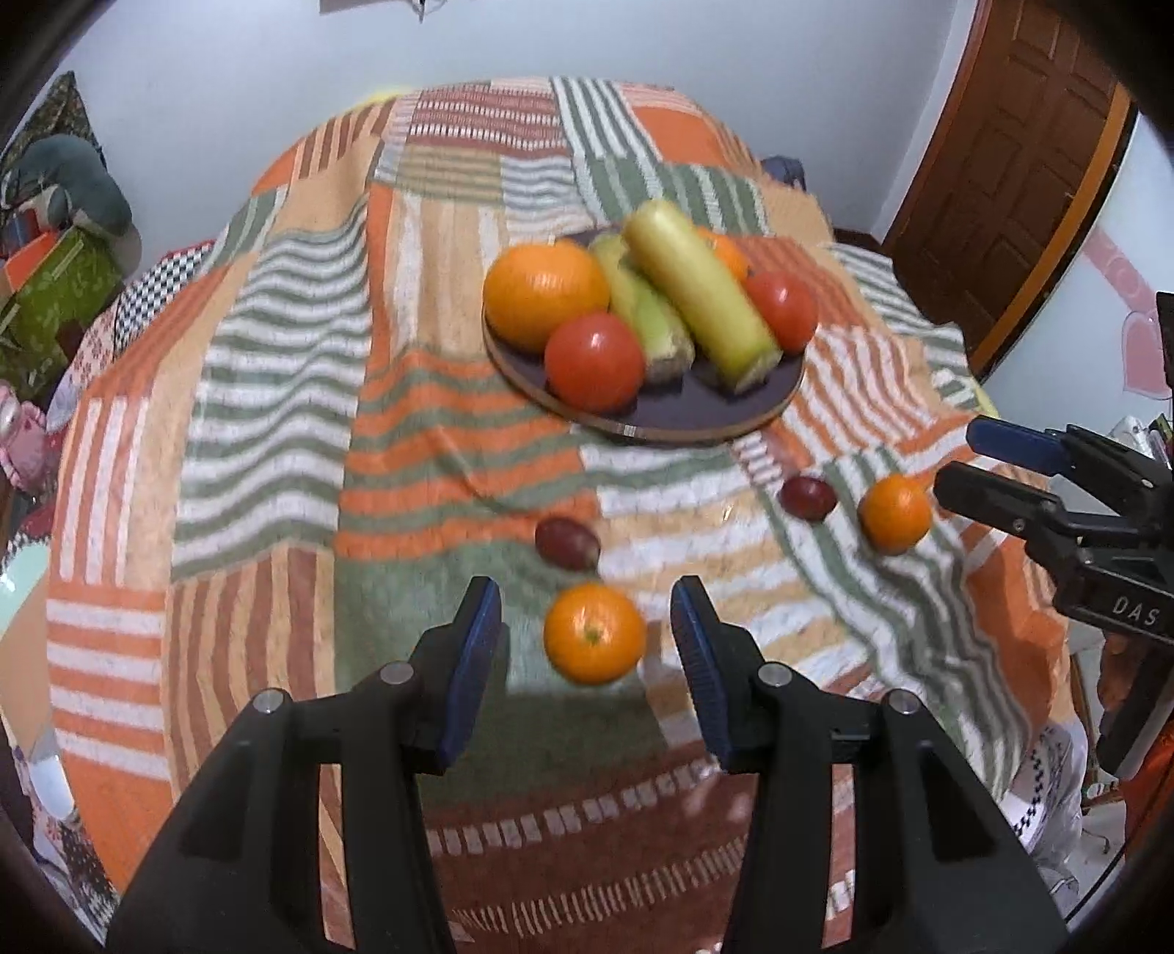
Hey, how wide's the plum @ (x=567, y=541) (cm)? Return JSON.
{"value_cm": 2.5}
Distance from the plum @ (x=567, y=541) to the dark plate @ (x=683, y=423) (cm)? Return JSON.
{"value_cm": 8.6}
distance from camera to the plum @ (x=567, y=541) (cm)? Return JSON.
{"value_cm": 16.4}
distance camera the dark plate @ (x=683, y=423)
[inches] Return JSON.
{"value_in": 8.3}
